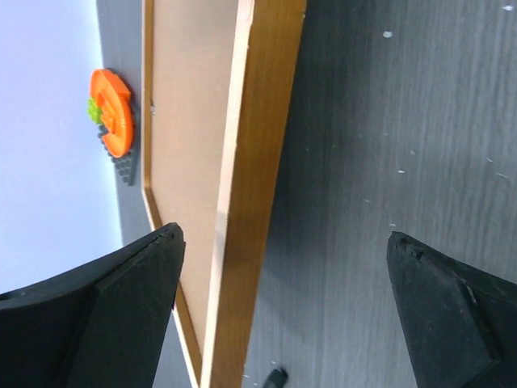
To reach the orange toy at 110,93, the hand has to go left.
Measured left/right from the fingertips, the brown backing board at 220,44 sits 4 cm left.
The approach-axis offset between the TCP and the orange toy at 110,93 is 33 cm.
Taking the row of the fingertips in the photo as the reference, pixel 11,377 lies below it.
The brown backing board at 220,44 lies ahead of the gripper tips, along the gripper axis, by 14 cm.
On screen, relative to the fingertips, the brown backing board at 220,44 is higher.
